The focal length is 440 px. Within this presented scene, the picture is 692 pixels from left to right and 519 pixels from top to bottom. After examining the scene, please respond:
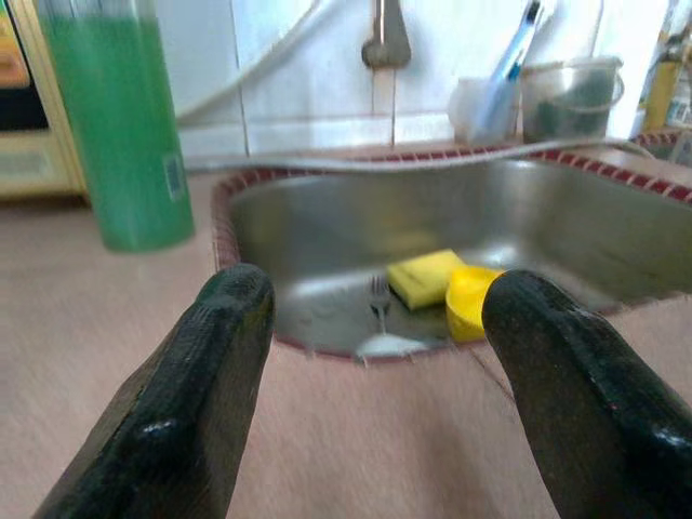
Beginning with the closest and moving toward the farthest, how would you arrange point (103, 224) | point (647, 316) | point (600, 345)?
point (600, 345) < point (647, 316) < point (103, 224)

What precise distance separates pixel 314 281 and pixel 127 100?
0.305 m

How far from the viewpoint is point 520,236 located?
56.6cm

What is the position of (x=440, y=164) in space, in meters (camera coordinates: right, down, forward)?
(0.106, -0.108, 0.510)

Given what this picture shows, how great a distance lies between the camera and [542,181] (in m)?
0.533

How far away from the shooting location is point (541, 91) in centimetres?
52.3

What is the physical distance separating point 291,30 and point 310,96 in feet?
0.251

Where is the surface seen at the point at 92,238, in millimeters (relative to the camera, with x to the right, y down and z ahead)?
(-181, -13, 304)

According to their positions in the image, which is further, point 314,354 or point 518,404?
point 314,354

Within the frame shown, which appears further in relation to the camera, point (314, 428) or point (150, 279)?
point (150, 279)

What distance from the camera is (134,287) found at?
242 millimetres

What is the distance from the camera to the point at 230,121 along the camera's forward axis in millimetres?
507

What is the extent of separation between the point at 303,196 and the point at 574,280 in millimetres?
331

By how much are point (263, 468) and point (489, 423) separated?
0.078 meters

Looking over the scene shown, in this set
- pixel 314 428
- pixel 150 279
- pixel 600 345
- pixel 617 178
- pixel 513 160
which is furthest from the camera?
pixel 513 160

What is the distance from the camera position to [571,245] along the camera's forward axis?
1.694 feet

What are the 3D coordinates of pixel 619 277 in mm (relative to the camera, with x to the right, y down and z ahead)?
(286, 22, 461)

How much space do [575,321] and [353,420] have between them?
0.098 meters

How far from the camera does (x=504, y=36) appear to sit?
0.572 m

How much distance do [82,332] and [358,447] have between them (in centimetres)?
14.4

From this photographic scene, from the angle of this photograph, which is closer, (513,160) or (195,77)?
(195,77)

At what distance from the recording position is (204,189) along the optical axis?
40.3 cm

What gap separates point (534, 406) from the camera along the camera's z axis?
81 mm
